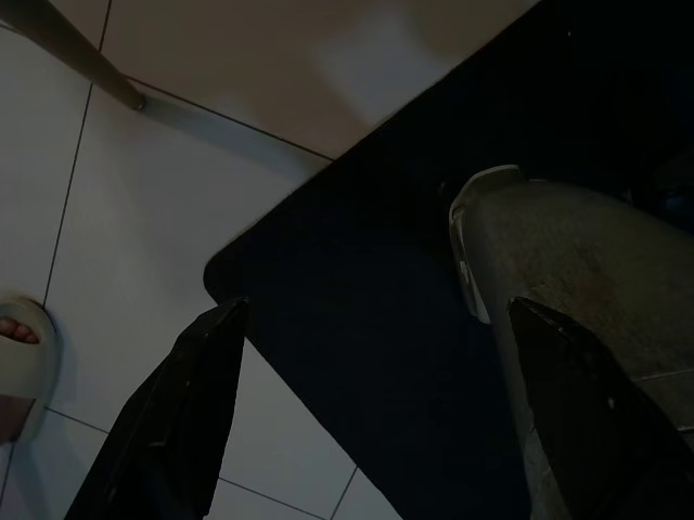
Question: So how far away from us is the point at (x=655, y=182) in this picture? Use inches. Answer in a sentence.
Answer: The range from the camera to the point at (x=655, y=182) is 13.7 inches.

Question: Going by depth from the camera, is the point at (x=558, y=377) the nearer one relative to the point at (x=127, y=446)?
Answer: No.

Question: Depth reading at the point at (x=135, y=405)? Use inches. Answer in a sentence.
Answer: The distance from the camera to the point at (x=135, y=405) is 2.8 inches.

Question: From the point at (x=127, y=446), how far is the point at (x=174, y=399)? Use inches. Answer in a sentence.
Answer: The point at (x=174, y=399) lies at a distance from the point at (x=127, y=446) of about 0.4 inches.

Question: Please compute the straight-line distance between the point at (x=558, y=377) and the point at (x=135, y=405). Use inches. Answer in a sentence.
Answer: The Euclidean distance from the point at (x=558, y=377) to the point at (x=135, y=405) measures 3.1 inches.

